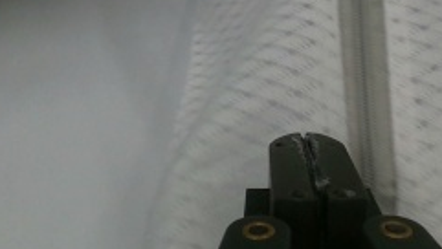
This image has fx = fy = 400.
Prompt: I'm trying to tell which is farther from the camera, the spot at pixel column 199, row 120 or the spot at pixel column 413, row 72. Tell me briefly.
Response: The spot at pixel column 199, row 120.

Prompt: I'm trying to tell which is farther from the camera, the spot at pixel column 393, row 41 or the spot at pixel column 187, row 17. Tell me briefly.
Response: The spot at pixel column 187, row 17.

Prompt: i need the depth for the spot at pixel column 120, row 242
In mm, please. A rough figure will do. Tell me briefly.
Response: Around 162 millimeters.

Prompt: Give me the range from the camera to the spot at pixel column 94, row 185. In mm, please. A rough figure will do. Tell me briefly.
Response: Somewhere near 179 millimeters.

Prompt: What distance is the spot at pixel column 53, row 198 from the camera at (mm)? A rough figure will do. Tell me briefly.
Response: About 184 millimeters from the camera.

